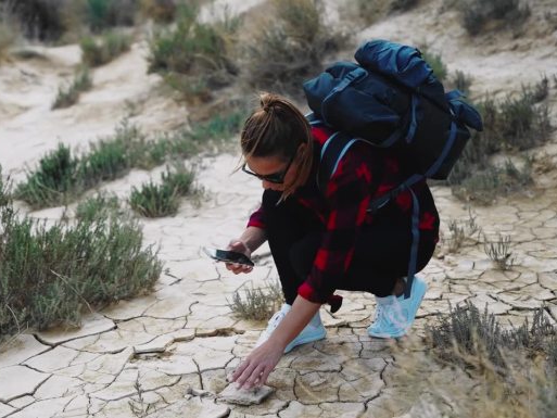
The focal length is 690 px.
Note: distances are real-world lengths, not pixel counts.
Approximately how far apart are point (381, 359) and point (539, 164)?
2812 mm

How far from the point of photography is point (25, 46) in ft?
34.6

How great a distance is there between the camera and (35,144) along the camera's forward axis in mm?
6950

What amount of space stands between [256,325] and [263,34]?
4.86 metres

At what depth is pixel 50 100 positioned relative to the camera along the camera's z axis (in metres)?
8.68

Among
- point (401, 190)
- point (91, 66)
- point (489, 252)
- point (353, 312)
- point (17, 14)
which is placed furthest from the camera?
point (17, 14)

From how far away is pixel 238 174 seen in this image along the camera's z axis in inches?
223

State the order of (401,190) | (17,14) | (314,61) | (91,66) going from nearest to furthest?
1. (401,190)
2. (314,61)
3. (91,66)
4. (17,14)

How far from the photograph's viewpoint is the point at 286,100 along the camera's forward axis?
7.05ft

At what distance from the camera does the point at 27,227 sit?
324cm

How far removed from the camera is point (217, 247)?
419 cm

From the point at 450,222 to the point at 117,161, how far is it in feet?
9.61

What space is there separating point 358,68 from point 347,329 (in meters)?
1.18

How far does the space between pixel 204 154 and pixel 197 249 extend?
1972mm

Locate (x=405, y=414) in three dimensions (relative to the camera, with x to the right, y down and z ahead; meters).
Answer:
(0.42, 0.68, 2.29)

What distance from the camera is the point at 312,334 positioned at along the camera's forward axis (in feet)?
9.10

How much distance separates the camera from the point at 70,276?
10.9 feet

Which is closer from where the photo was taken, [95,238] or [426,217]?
[426,217]

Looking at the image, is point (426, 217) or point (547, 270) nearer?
point (426, 217)

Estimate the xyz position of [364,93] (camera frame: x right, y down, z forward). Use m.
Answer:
(0.27, -0.37, 2.21)

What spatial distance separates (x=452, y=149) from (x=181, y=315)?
1.59 metres

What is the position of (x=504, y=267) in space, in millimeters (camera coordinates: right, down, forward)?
(1165, 303, 3585)

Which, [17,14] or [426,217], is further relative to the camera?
[17,14]
